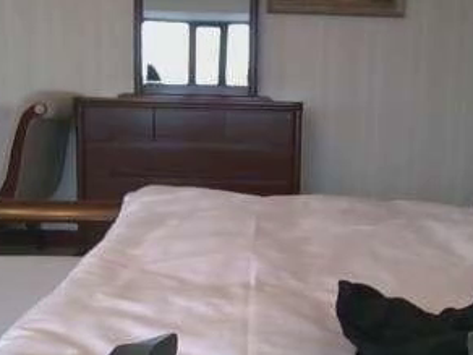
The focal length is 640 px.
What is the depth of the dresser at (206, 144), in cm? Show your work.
Actual span ~ 113.2 cm
Opposite edges: (78, 149), (300, 141)
Apparent span = sqrt((300 - 78)**2 + (149 - 141)**2) = 222 px
Depth = focal length * actual span / apparent span = 640 * 113.2 / 222 = 326.3 cm
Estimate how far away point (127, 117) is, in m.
3.23
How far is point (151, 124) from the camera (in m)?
3.25
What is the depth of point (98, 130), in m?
3.23
